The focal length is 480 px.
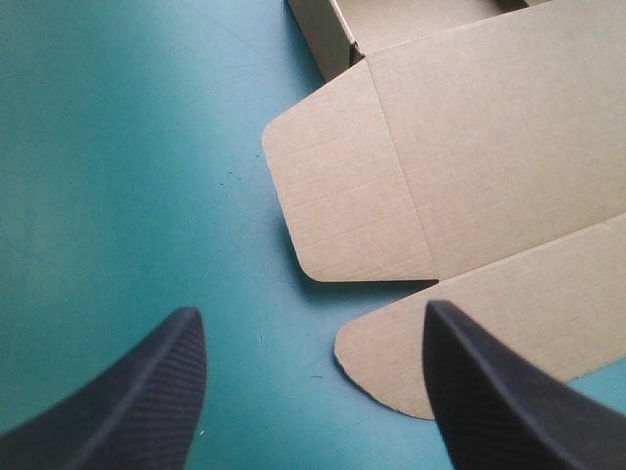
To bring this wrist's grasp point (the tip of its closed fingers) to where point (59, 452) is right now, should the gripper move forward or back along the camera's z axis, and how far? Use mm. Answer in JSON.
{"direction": "back", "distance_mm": 57}

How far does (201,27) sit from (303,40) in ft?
0.341

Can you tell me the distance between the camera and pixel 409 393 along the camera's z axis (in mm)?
335

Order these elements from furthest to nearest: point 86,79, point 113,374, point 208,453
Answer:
point 86,79, point 208,453, point 113,374

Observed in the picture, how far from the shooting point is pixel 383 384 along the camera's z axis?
33.8 centimetres

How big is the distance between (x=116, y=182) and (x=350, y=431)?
276 millimetres

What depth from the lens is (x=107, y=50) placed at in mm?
477

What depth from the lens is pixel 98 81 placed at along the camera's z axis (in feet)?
1.517

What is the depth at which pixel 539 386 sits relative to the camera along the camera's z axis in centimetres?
7.8

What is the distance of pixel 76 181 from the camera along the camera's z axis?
1.383 ft

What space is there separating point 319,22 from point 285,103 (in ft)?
0.251

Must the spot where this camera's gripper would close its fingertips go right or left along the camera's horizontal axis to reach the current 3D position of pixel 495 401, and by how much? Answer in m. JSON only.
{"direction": "right", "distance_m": 0.028}

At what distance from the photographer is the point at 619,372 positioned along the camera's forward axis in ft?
1.132

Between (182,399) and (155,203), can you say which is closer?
(182,399)

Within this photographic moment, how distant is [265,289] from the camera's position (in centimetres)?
37.8

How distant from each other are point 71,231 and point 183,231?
92 millimetres

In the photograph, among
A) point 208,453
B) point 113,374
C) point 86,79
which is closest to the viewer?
point 113,374

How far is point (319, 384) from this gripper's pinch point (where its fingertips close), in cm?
24.7

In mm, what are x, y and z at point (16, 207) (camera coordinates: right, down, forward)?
(-248, -3, 414)

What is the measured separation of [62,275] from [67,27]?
0.850 ft

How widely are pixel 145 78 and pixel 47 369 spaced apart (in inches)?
10.48

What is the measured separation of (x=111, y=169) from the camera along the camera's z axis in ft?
1.394

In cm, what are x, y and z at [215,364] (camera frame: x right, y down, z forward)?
(-6.8, 11.3, 35.6)

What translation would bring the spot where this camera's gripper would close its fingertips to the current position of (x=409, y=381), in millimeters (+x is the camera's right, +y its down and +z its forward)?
(68, 87, 217)

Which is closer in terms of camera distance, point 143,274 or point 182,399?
point 182,399

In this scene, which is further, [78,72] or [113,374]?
[78,72]

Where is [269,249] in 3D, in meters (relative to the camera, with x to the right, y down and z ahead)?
(-0.032, 0.031, 0.391)
